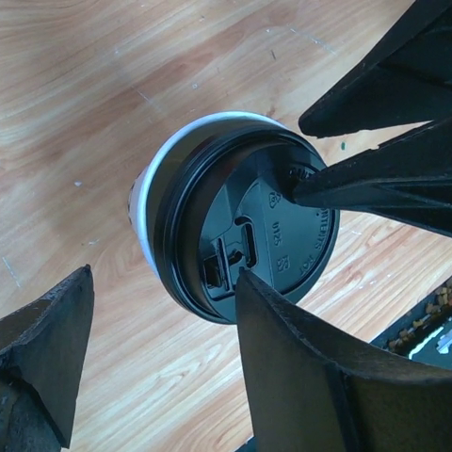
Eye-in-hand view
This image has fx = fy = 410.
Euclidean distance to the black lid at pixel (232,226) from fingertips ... 33 mm
